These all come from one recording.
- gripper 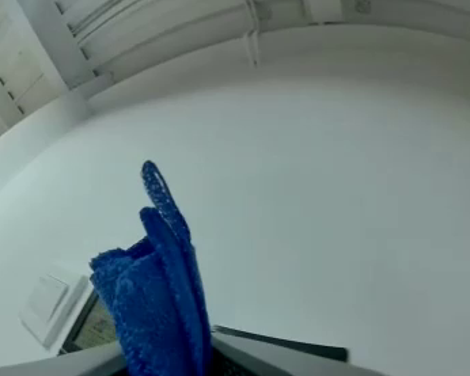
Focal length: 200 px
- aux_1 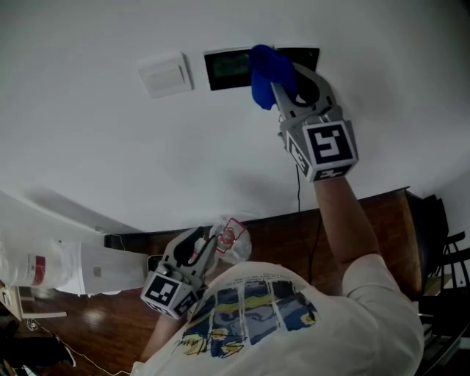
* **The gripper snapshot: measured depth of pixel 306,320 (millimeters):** 111
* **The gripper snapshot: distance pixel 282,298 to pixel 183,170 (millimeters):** 235
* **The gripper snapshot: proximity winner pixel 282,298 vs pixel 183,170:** pixel 282,298
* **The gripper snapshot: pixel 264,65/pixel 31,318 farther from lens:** pixel 264,65
